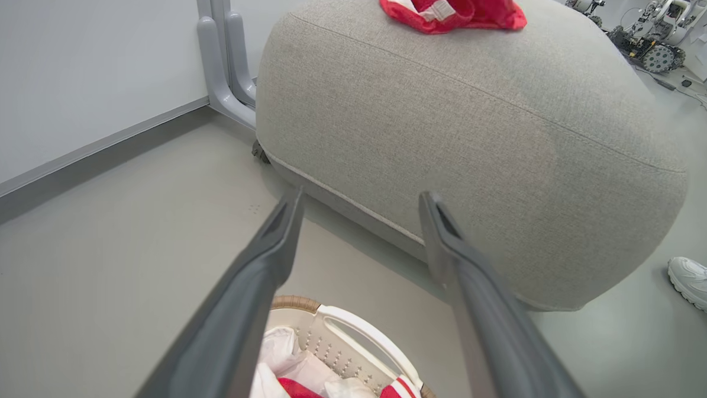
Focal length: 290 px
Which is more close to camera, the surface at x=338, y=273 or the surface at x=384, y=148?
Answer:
the surface at x=384, y=148
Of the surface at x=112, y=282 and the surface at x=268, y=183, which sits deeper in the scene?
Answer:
the surface at x=268, y=183
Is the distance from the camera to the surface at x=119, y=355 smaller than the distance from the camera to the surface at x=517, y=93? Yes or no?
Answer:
no
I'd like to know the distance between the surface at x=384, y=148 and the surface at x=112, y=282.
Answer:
about 16.5 inches
